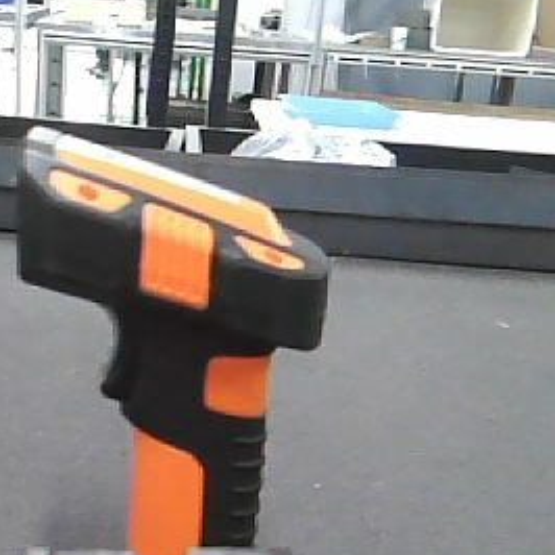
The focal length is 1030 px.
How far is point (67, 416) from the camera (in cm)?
57.6
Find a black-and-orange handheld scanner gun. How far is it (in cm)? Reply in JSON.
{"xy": [207, 284], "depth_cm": 29.1}
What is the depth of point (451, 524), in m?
0.49
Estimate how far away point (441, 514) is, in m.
0.50
